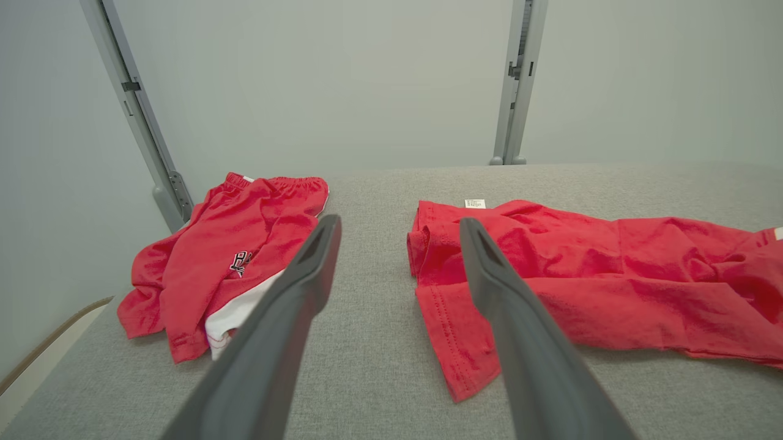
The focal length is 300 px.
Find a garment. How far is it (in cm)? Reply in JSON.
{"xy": [237, 243], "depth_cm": 31.2}
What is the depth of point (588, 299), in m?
0.212
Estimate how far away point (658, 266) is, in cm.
26.2
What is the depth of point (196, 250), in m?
0.294
